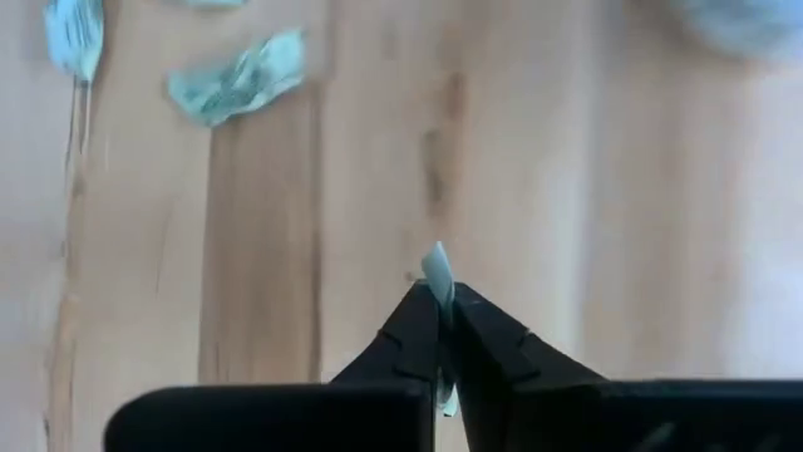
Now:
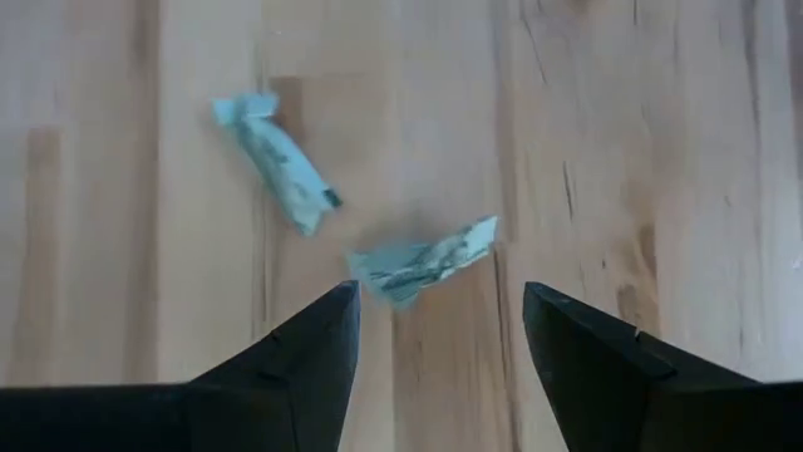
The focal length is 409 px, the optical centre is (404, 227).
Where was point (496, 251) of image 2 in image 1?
[316, 86]
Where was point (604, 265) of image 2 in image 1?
[415, 107]
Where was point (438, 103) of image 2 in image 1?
out of view
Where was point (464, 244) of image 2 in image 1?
[267, 56]
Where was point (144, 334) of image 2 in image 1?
out of view
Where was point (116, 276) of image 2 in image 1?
out of view
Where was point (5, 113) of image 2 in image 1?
out of view
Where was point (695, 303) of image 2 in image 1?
[494, 149]
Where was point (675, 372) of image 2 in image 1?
on the gripper
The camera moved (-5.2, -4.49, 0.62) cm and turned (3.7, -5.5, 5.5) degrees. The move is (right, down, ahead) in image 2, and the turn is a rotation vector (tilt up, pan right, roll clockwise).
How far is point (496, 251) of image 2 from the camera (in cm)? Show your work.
Same point in image 1: (316, 86)
Lens distortion: small
Corrected for the turn = (316, 86) rotated by (-3.7, 5.5, -5.5) degrees = (346, 124)
Shift in x = 346 - 496 = -150 px
Pixels from centre = 346 - 404 = -58 px
Depth = (focal length * move right - pixels from centre * move ahead) / shift = (409 * (-5.2) - (-58) * 0.62) / (-150) = (-2126.8 - (-35.96)) / (-150) = -2090.84 / (-150) = 13.9 cm
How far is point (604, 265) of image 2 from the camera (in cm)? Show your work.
Same point in image 1: (415, 107)
Lens distortion: small
Corrected for the turn = (415, 107) rotated by (-3.7, 5.5, -5.5) degrees = (444, 132)
Shift in x = 444 - 604 = -160 px
Pixels from centre = 444 - 404 = 40 px
Depth = (focal length * move right - pixels from centre * move ahead) / shift = (409 * (-5.2) - 40 * 0.62) / (-160) = (-2126.8 - 24.8) / (-160) = -2151.6 / (-160) = 13.4 cm
